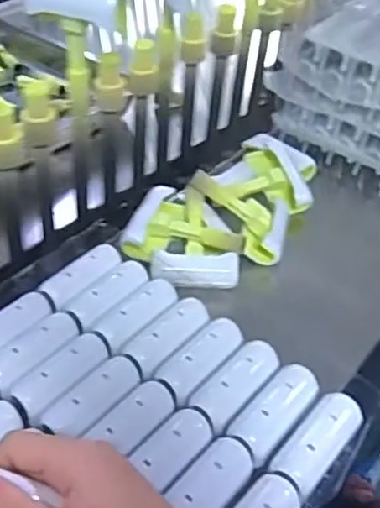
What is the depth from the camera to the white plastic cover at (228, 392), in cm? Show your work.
Edges: (271, 347), (205, 416)
True span across the view: about 6.8 cm
Apparent span = sqrt((271 - 205)^2 + (416 - 347)^2) = 95 px
Focal length: about 650 px
Depth = focal length * true span / apparent span = 650 * 6.8 / 95 = 46.5 cm
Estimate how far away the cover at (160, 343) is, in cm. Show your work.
Edges: (135, 364), (203, 304)
True span across the view: about 6.9 cm
Apparent span = sqrt((203 - 135)^2 + (364 - 304)^2) = 91 px
Depth = focal length * true span / apparent span = 650 * 6.9 / 91 = 49.3 cm
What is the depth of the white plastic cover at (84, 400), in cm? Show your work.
Edges: (49, 431), (132, 361)
True span across the view: about 7.5 cm
Apparent span = sqrt((132 - 49)^2 + (431 - 361)^2) = 109 px
Depth = focal length * true span / apparent span = 650 * 7.5 / 109 = 44.7 cm
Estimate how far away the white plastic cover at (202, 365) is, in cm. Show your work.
Edges: (235, 323), (169, 390)
True span across the view: about 6.9 cm
Apparent span = sqrt((235 - 169)^2 + (390 - 323)^2) = 94 px
Depth = focal length * true span / apparent span = 650 * 6.9 / 94 = 47.7 cm
